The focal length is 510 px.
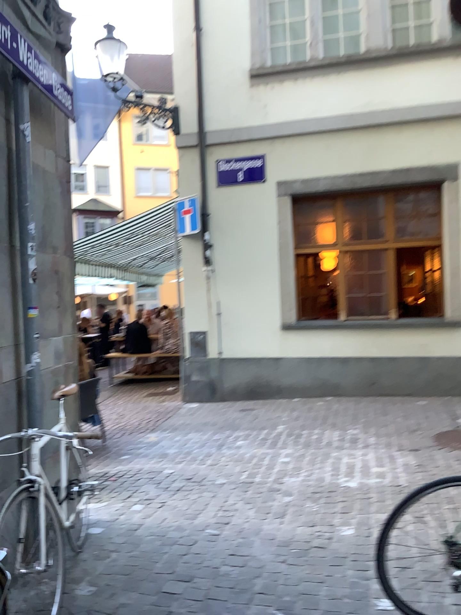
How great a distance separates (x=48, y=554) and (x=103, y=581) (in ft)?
2.00

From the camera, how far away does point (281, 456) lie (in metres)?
4.72

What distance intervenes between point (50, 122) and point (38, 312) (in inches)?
47.2

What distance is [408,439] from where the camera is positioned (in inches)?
195

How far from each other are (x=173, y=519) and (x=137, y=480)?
0.98 meters

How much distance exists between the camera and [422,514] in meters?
3.19

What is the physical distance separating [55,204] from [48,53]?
97 cm

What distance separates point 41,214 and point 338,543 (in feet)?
8.49

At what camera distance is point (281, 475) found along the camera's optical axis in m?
4.17

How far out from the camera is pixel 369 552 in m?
2.80

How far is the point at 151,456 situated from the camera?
4.98 metres

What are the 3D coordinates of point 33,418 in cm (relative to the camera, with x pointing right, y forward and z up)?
(-109, 283, -65)

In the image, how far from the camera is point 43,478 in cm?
224

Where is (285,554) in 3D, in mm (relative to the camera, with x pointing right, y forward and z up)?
(308, 2801, -1393)

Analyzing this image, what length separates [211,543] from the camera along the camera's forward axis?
2.98 metres

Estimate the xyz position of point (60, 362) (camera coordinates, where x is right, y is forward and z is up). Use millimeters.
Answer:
(-1057, 3184, -386)

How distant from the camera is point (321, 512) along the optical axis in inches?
132
